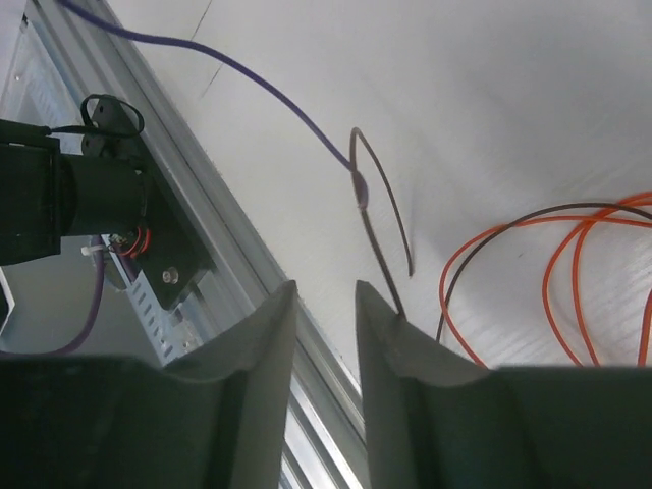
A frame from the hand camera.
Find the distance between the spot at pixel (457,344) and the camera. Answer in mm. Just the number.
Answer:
199
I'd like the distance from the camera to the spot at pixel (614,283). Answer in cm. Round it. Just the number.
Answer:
16
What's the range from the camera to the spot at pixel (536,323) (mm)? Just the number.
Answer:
178
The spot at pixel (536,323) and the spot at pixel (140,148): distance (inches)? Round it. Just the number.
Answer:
12
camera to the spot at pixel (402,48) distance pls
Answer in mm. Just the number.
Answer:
203
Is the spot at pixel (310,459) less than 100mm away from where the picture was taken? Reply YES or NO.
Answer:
NO
